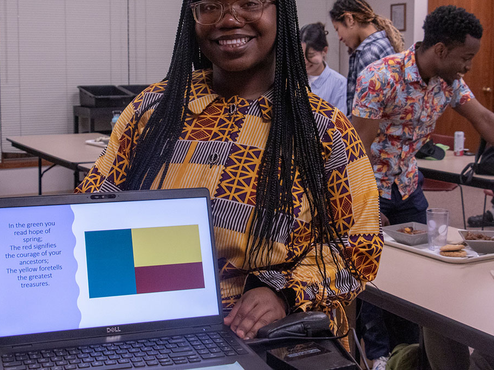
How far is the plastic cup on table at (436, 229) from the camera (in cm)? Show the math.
Edge pixels: (437, 208), (437, 250)
Physical span ≈ 13.8 cm
Span in pixels = 250 − 208 = 42 px
Focal length ≈ 640 px
Depth = focal length × physical span / span in pixels = 640 × 13.8 / 42 = 210.3 cm
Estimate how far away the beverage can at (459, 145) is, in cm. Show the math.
Edge pixels: (459, 131), (459, 156)
Physical span ≈ 16.2 cm
Span in pixels = 156 − 131 = 25 px
Depth = focal length × physical span / span in pixels = 640 × 16.2 / 25 = 414.7 cm
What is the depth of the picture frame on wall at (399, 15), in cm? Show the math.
Edge pixels: (400, 3), (400, 31)
Physical span ≈ 30.9 cm
Span in pixels = 31 − 3 = 28 px
Depth = focal length × physical span / span in pixels = 640 × 30.9 / 28 = 706.3 cm
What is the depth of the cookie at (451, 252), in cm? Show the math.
Edge pixels: (439, 252), (466, 253)
Physical span ≈ 8.4 cm
Span in pixels = √((466 − 439)² + (253 − 252)²) = 27 px
Depth = focal length × physical span / span in pixels = 640 × 8.4 / 27 = 199.1 cm
